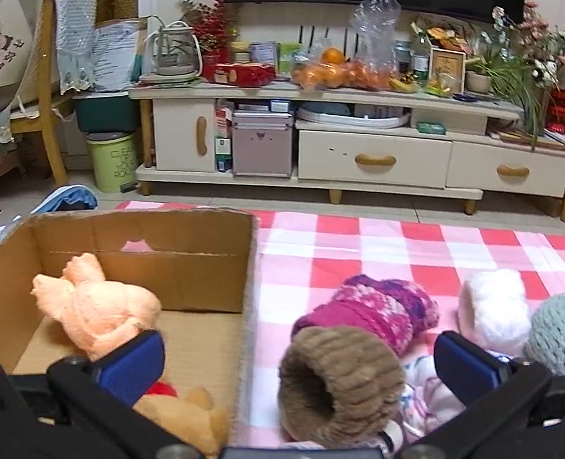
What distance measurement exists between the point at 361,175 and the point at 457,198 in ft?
1.19

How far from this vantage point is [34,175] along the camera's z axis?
173.8 centimetres

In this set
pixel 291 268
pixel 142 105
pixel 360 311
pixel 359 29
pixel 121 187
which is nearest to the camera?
pixel 360 311

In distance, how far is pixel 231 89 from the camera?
1.31m

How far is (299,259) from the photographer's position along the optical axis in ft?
1.45

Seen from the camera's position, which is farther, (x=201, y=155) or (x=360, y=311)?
(x=201, y=155)

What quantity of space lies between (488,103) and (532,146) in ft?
0.74

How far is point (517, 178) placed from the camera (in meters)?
1.35

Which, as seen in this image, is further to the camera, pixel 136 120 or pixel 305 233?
pixel 136 120

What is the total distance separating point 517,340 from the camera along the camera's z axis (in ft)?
0.92

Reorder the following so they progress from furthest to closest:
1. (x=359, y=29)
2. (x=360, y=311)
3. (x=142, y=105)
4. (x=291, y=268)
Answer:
1. (x=142, y=105)
2. (x=359, y=29)
3. (x=291, y=268)
4. (x=360, y=311)

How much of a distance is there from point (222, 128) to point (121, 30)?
2.158ft

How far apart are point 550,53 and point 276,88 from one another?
3.525 ft

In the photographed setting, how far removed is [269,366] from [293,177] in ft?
3.81

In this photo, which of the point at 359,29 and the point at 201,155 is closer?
the point at 359,29

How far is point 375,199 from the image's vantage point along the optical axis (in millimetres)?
1502

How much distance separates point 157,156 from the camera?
1.48 m

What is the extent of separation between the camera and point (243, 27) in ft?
4.86

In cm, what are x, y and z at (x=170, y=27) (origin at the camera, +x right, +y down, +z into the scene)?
(-42.1, -74.7, 137.3)

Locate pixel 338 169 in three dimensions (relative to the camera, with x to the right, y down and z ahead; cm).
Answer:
(19.0, -20.6, 140.1)

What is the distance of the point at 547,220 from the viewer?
1.40 meters

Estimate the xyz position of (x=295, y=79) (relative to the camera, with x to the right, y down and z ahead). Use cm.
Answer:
(3.8, -49.8, 131.8)

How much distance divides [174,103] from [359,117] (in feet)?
2.09
